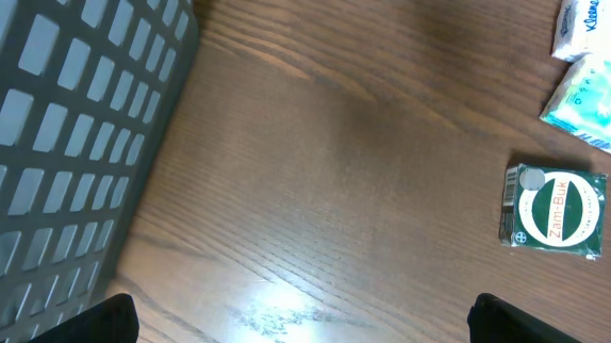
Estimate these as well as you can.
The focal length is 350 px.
how much do we translate the arm in the plane perpendicular to the gripper's axis to target the teal packet at [591, 108]
Report lengths in cm. Use signs: + is right and down. (+21.7, -1.7)
would 7 cm of forward travel leave the gripper short of the green round-label Zam-Buk box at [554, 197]
Yes or no? yes
Quick one: depth of the teal packet at [591, 108], in cm? 25.3
how far sideways is the green round-label Zam-Buk box from the tool tip
Report lengths in cm. Count right as positive. +19.1
